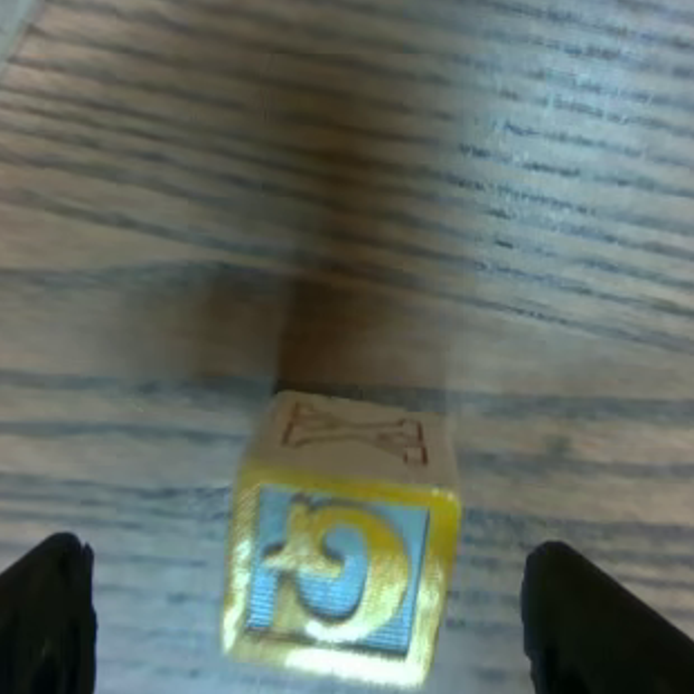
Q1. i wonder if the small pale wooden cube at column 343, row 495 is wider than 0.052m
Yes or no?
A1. No

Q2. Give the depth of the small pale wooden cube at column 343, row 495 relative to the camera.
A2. ~94mm

